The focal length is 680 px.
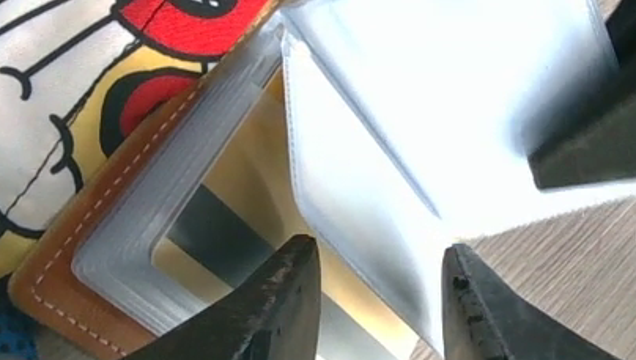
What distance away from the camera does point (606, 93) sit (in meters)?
0.148

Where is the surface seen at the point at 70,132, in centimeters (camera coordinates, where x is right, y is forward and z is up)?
(-4.7, 13.6, 0.9)

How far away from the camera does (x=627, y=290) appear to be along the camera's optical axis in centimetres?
31.1

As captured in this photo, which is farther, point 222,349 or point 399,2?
point 399,2

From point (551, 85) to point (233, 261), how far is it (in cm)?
8.4

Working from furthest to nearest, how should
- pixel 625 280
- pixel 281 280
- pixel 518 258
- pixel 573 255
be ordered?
pixel 625 280, pixel 573 255, pixel 518 258, pixel 281 280

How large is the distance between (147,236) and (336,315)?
2.05 inches

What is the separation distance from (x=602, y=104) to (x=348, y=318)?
0.266ft

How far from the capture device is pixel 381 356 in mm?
188

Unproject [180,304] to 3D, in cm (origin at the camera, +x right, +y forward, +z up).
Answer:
(-2.9, 15.0, -2.7)

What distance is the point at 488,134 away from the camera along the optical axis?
0.163m

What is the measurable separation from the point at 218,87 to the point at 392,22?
0.040 meters

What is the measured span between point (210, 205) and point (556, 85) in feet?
0.273

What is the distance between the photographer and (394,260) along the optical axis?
0.160 m

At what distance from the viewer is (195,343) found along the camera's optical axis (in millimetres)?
89

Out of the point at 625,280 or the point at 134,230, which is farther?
the point at 625,280

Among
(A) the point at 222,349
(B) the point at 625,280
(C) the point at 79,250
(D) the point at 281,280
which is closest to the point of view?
(A) the point at 222,349

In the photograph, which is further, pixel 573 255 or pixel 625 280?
pixel 625 280

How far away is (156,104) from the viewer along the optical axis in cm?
14.6

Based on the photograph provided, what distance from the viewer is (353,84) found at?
15.5 cm

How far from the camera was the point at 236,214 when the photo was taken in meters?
0.157

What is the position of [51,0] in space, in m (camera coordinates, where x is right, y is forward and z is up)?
(-0.048, 0.128, 0.033)
